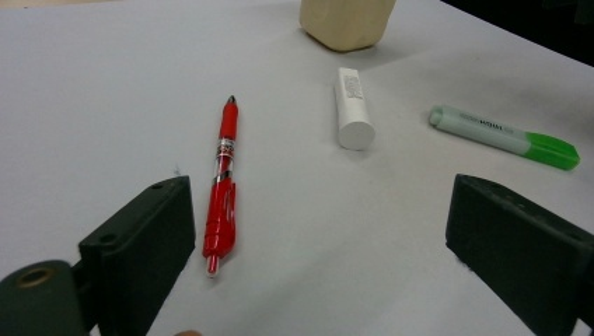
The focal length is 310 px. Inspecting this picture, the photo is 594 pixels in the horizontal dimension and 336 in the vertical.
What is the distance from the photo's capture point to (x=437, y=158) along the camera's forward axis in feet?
0.789

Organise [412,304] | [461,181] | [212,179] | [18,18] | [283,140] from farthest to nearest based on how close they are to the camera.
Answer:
[18,18] → [283,140] → [212,179] → [412,304] → [461,181]

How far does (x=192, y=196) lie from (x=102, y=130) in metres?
0.086

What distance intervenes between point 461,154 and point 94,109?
0.286 m

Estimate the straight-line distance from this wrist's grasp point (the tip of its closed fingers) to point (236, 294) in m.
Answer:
0.073

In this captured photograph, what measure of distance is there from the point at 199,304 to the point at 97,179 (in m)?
0.100

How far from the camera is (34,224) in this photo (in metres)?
0.154

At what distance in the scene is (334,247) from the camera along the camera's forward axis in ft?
0.566

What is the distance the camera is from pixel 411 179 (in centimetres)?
22.0

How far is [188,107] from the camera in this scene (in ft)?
0.782

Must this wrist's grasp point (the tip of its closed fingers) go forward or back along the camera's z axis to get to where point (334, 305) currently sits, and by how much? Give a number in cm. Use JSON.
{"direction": "forward", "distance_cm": 3.6}

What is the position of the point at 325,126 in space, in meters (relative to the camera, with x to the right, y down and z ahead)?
(0.023, -0.034, 0.248)

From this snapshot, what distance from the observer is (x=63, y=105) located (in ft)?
0.716

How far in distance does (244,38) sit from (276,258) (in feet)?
0.861

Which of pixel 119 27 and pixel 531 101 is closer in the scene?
pixel 119 27

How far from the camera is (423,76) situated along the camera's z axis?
0.337 m

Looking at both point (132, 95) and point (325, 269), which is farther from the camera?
point (132, 95)

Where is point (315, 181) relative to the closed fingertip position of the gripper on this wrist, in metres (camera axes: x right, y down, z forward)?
(0.003, 0.001, 0.091)

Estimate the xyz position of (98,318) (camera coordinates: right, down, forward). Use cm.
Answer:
(-4.2, 3.2, 6.3)

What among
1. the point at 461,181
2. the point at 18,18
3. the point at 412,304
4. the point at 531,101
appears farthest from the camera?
the point at 531,101

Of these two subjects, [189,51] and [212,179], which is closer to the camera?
[212,179]

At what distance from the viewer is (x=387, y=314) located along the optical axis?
5.92 inches

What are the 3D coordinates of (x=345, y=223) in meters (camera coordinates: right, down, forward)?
(0.029, 0.033, 0.185)

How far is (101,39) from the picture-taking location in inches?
11.37

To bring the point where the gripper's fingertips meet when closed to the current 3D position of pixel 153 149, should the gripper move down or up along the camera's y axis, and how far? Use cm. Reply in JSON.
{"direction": "up", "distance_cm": 2.0}

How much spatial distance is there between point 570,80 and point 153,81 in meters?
0.498

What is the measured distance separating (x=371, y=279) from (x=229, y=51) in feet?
0.844
